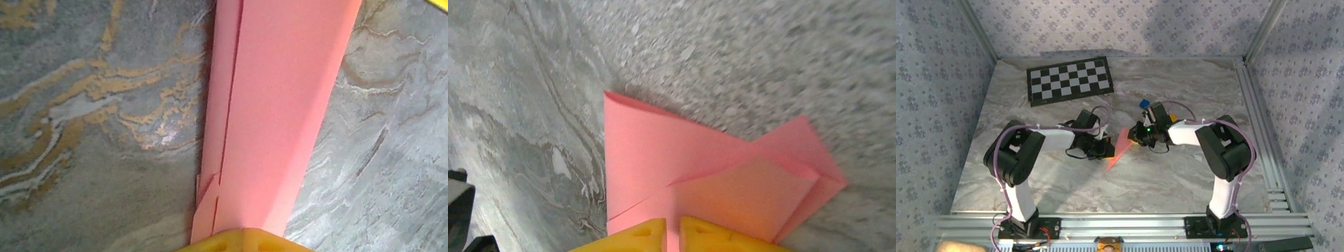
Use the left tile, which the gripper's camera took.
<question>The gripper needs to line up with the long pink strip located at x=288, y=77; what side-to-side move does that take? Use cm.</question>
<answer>right 1.2 cm</answer>
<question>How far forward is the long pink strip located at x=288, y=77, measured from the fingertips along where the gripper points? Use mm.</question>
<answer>about 15 mm</answer>
